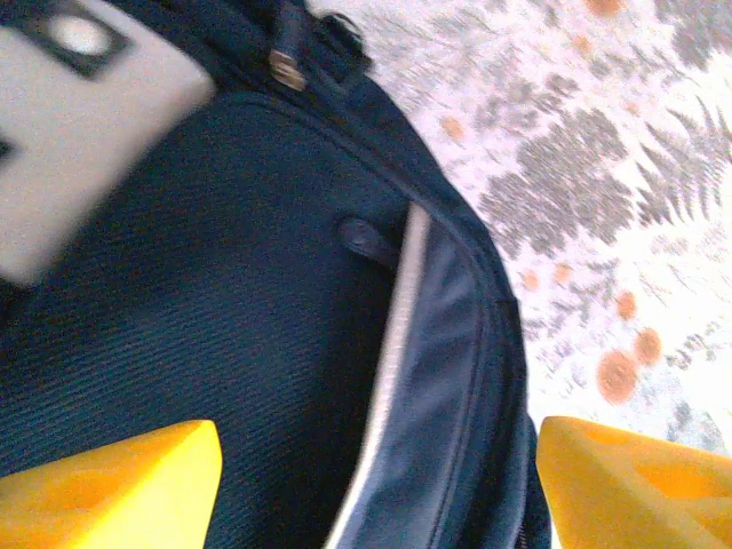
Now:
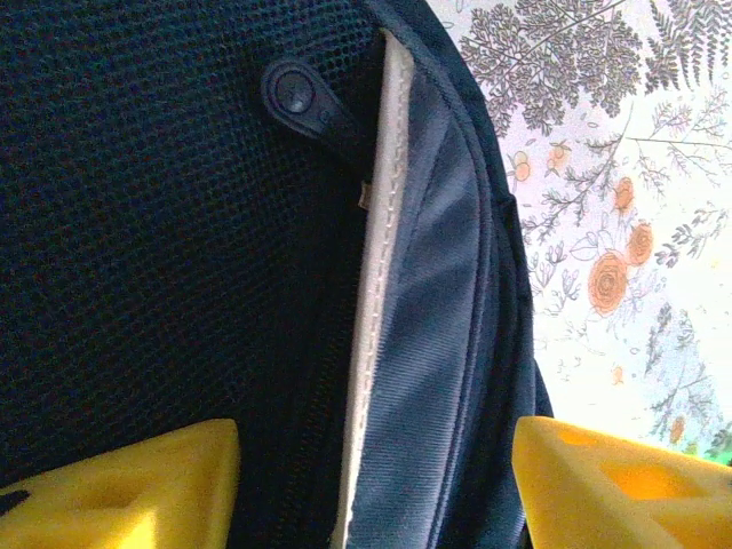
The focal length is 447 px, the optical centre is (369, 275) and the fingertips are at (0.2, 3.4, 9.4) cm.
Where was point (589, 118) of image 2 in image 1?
[589, 246]
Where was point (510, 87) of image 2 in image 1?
[519, 225]
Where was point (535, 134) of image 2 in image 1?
[542, 257]
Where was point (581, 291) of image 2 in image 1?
[590, 381]
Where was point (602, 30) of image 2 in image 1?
[595, 185]
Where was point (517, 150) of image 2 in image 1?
[526, 268]
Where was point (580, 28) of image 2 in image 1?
[575, 184]
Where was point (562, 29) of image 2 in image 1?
[560, 185]
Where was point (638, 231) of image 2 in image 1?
[644, 335]
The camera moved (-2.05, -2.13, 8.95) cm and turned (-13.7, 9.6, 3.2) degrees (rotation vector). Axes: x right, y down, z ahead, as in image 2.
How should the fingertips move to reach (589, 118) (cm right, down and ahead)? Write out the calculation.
Same point in image 1: (589, 246)
Lens distortion: small
With the camera's turn undone = (589, 246) rotated by (13.7, -9.6, -3.2) degrees = (505, 130)
Shift in x = 505 − 589 = -84 px
Pixels from centre = 505 − 369 = 136 px
Depth = (focal length × move right − pixels from centre × move ahead) ÷ shift = (447 × (-2.05) − 136 × 8.95) ÷ (-84) = (-916.35 − 1217.2) ÷ (-84) = -2133.55 ÷ (-84) = 25.4 cm
Right of the camera ≈ 12.7 cm
Down from the camera ≈ -9.1 cm
From the fingertips = (right, down, depth) − fingertips = (12.7, -9.1, 25.4) − (0.2, 3.4, 9.4) = (12.5, -12.5, 16.0) cm
Between the fingers? no
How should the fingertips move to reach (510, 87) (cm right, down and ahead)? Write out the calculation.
Same point in image 1: (519, 225)
Lens distortion: small
With the camera's turn undone = (519, 225) rotated by (13.7, -9.6, -3.2) degrees = (439, 109)
Shift in x = 439 − 510 = -71 px
Pixels from centre = 439 − 369 = 70 px
Depth = (focal length × move right − pixels from centre × move ahead) ÷ shift = (447 × (-2.05) − 70 × 8.95) ÷ (-71) = (-916.35 − 626.5) ÷ (-71) = -1542.85 ÷ (-71) = 21.7 cm
Right of the camera = (x − centre x) × depth ÷ focal length = (510 − 369) × 21.7 ÷ 447 = 6.8 cm
Down from the camera = (y − centre y) × depth ÷ focal length = (87 − 275) × 21.7 ÷ 447 = -9.1 cm
From the fingertips = (right, down, depth) − fingertips = (6.8, -9.1, 21.7) − (0.2, 3.4, 9.4) = (6.6, -12.5, 12.3) cm
Between the fingers? no
